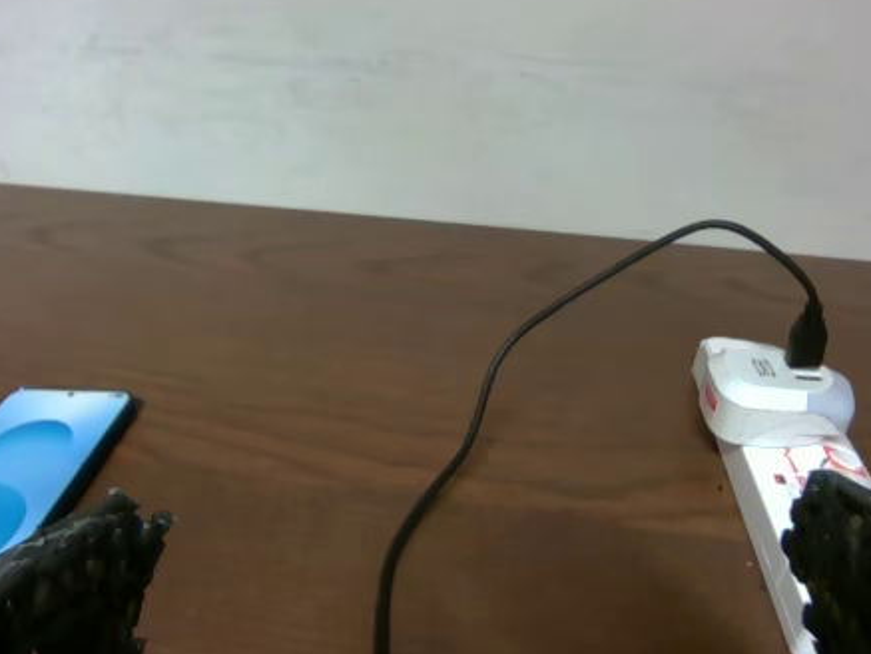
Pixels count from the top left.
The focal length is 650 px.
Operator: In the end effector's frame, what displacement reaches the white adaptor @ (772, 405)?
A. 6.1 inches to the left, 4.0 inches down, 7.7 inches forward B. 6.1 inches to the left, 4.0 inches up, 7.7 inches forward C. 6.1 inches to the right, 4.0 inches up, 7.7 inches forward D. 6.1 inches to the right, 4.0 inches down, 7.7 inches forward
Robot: D.
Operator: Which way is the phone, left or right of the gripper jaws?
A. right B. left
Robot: B.
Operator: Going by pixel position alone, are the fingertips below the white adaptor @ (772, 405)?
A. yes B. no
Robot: A.
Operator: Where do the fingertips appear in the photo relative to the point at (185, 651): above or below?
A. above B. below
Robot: A.
